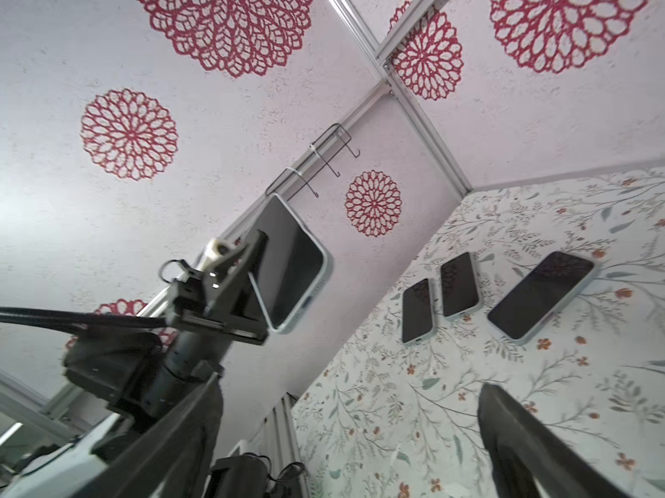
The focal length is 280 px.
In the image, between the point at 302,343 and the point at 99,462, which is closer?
the point at 99,462

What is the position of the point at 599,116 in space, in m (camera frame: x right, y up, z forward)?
(0.461, 0.213, 0.441)

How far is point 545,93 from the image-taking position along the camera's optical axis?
48.0cm

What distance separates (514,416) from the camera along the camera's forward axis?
0.074m

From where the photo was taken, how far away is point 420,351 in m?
0.490

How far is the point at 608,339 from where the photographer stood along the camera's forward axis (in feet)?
0.961

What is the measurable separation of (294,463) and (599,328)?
51.2cm

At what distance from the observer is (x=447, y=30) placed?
540 mm

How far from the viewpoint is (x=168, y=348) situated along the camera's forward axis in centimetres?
29.5

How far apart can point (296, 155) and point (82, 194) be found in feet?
1.448

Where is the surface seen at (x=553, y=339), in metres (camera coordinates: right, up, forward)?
(0.281, -0.108, 0.336)

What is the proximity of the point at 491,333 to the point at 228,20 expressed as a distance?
0.799 m

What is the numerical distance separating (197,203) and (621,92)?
806mm

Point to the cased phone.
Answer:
(290, 262)

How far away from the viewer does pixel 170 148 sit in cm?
62.7

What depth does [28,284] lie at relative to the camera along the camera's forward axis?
0.585 m

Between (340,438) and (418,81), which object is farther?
(418,81)

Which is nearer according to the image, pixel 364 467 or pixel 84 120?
pixel 364 467
